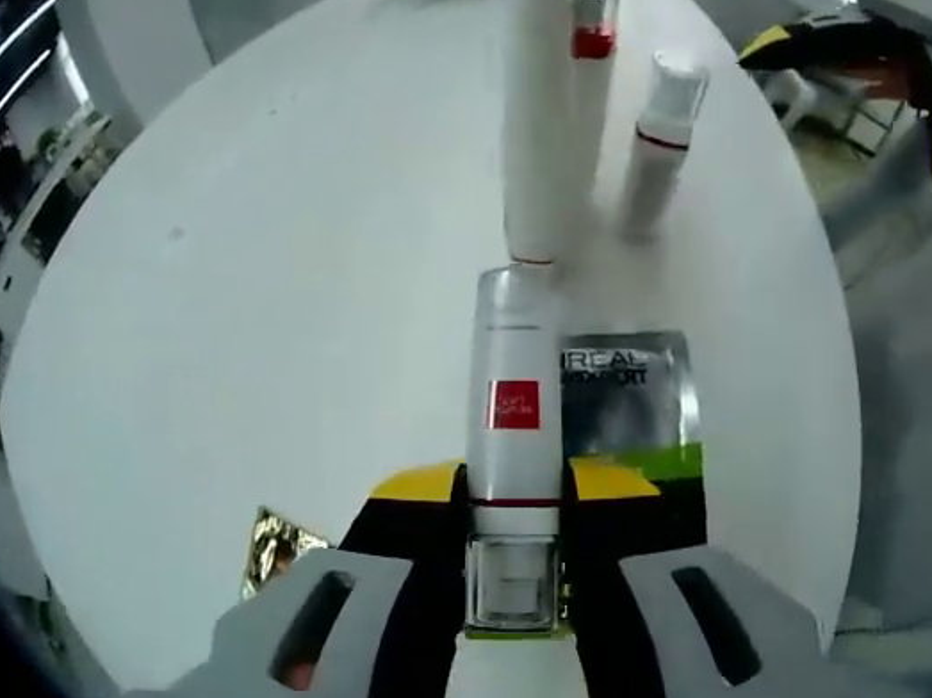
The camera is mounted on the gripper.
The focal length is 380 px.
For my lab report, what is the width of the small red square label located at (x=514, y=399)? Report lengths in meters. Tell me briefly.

Maybe 0.015 m.

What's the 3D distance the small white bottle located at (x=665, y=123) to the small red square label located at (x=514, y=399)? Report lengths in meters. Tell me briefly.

Straight line: 0.141 m.

